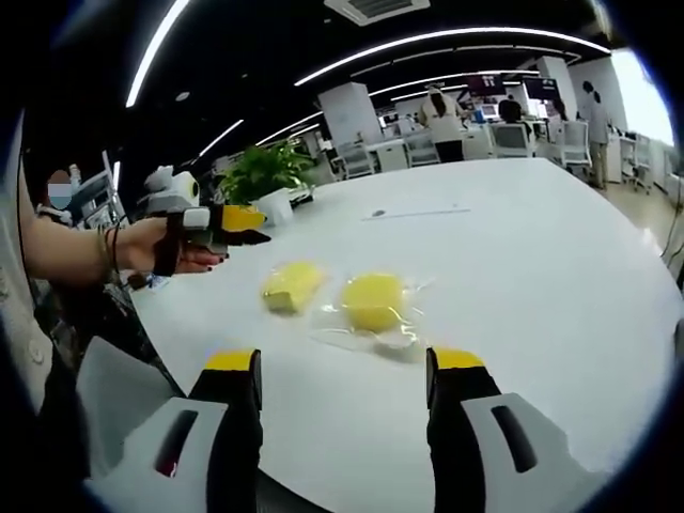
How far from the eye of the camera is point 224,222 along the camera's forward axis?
0.744 ft

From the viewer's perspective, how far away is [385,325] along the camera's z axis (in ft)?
0.85

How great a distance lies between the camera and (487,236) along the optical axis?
13.84 inches

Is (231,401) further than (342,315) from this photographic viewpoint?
No

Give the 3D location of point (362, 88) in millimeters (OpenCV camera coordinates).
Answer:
(497, -4249, 4690)

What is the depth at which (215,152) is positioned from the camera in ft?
16.33

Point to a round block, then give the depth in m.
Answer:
(374, 300), 0.266 m

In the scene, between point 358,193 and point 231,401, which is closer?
point 231,401

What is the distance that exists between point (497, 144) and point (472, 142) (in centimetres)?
54.3

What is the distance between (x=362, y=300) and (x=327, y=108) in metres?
5.94

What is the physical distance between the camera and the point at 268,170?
760 millimetres

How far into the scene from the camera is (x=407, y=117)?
4870 millimetres

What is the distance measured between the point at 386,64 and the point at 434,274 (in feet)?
19.20

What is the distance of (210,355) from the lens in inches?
12.11

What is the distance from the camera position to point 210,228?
229 millimetres

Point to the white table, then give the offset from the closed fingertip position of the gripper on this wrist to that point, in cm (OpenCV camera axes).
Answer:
(533, 246), offset (30.6, -6.6, 15.0)

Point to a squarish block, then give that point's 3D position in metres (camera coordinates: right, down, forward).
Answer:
(290, 288), at (-0.084, 0.056, 0.347)

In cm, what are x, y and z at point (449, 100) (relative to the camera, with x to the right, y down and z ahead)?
(121.9, -174.9, 195.7)

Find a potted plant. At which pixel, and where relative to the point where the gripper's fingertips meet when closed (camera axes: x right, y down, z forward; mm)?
[270,177], offset (-278, -330, 641)

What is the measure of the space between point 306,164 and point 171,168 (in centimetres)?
70.2

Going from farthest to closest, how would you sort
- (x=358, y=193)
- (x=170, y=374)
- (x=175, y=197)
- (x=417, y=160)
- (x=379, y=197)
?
(x=417, y=160)
(x=358, y=193)
(x=379, y=197)
(x=170, y=374)
(x=175, y=197)
